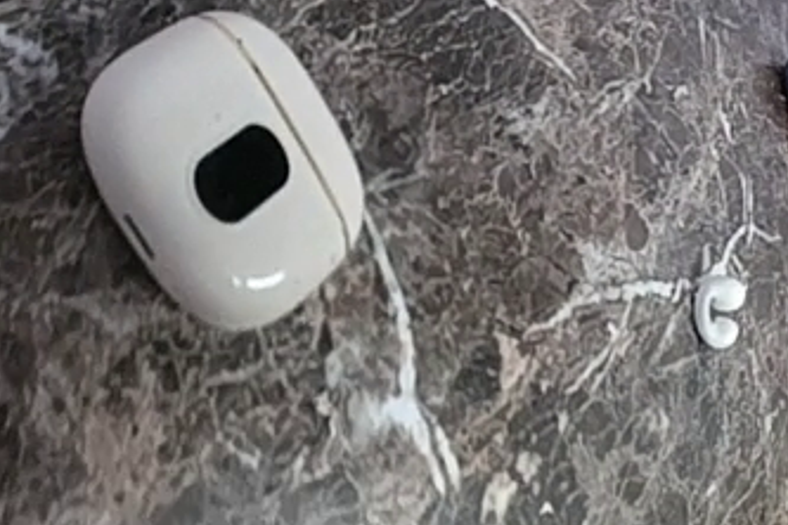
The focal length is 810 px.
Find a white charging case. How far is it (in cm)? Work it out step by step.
Location: (216, 150)
Edges: (145, 41), (306, 295)
Span in the image = √((306 - 145)² + (295 - 41)²) = 301 px
True span ≈ 5.2 cm
Distance = focal length · true span / span in the image = 810 · 5.2 / 301 = 14.0 cm
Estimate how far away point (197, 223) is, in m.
0.13
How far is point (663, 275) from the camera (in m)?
0.27
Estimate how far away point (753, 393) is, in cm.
31.3
